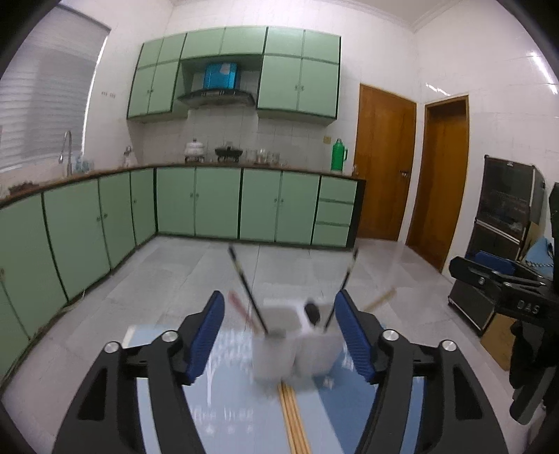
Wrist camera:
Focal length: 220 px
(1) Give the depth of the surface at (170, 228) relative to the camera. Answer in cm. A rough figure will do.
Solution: 210 cm
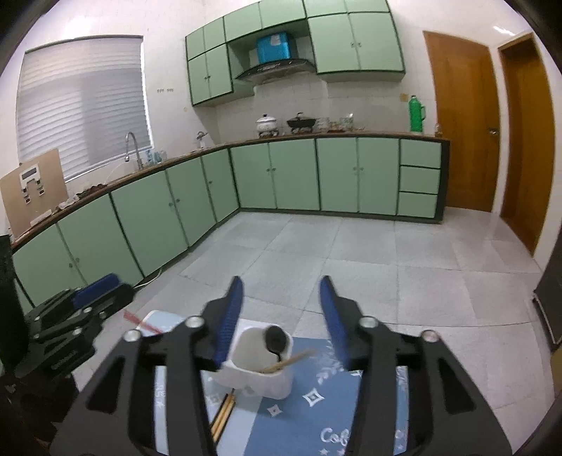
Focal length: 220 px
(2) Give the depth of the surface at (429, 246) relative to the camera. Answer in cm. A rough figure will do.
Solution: 137 cm
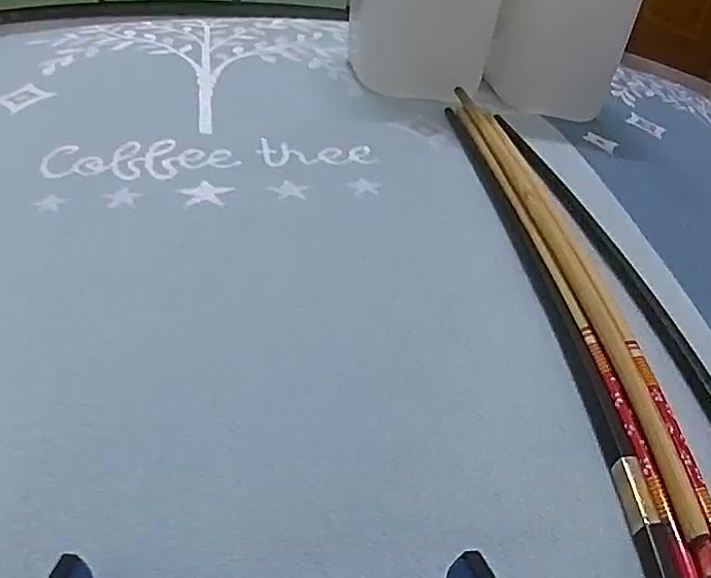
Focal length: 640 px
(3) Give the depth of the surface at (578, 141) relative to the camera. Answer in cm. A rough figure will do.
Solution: 31 cm
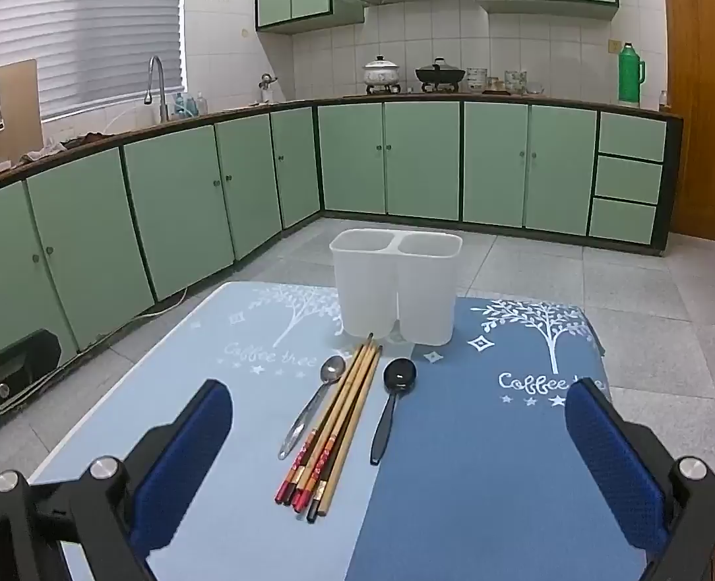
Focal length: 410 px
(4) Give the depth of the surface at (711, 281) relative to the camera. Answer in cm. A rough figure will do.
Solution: 148 cm
